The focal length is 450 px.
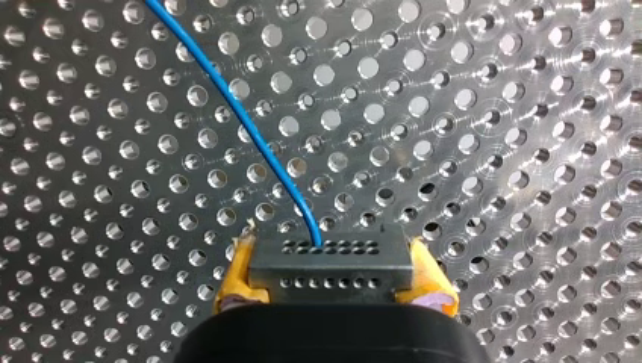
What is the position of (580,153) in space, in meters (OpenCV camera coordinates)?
(0.115, -0.018, 0.204)

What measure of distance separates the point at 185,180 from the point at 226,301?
0.416ft

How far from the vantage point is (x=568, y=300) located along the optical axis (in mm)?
225

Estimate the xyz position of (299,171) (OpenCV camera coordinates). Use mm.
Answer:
(-12, -11, 218)

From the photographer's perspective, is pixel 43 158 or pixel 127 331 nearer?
pixel 43 158

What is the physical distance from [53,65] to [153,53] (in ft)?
0.163

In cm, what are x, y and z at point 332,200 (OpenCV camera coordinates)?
(0.5, 0.3, 22.1)

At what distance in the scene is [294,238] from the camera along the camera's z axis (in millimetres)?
127

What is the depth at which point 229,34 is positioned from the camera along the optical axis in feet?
0.667

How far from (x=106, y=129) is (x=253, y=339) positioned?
183 mm

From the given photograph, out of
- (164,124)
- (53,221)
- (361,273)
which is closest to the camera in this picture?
(361,273)

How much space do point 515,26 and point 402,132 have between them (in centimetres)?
6.3

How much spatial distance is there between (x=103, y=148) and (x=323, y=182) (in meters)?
0.109

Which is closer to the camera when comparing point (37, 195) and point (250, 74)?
point (250, 74)

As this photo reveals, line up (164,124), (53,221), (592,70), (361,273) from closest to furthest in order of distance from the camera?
(361,273) < (592,70) < (164,124) < (53,221)

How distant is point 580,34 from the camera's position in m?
0.190

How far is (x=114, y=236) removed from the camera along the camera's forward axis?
0.786 ft

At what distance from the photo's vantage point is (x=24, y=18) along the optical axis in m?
0.210

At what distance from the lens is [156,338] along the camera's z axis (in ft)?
0.831

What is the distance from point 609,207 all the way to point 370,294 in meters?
0.153

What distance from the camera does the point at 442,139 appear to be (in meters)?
0.208

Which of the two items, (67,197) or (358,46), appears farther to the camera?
(67,197)

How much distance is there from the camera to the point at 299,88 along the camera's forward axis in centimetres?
20.7
